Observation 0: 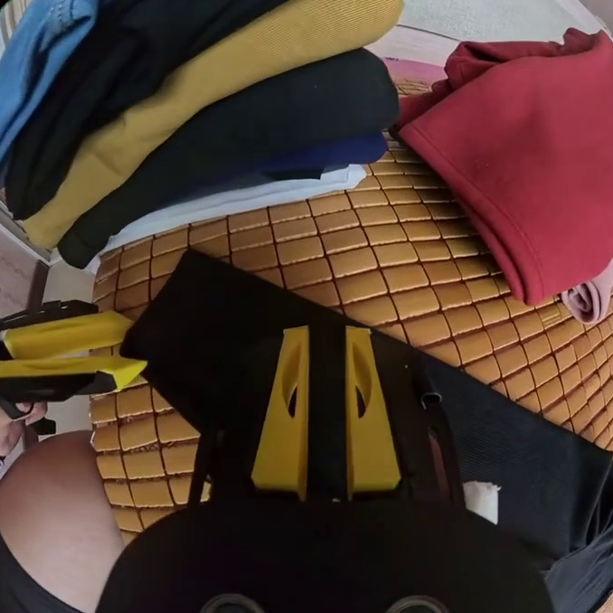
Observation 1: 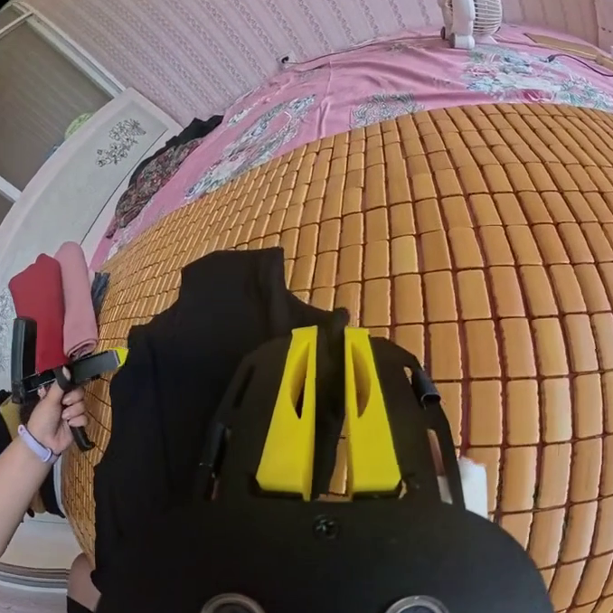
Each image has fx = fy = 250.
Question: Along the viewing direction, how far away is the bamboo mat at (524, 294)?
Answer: 12.4cm

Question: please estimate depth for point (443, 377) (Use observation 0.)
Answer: 15.3cm

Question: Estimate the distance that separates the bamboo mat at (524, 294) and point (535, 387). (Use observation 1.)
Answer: 6.0cm

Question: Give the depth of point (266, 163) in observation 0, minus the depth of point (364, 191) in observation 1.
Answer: -5.8cm

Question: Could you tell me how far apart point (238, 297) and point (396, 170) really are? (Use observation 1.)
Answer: 20.2cm

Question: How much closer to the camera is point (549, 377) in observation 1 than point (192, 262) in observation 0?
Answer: 10.4cm

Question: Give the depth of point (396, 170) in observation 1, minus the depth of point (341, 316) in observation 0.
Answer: 4.8cm

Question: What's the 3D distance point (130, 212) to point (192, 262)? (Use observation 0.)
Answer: 7.5cm

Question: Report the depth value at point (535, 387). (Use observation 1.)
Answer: 10.0cm

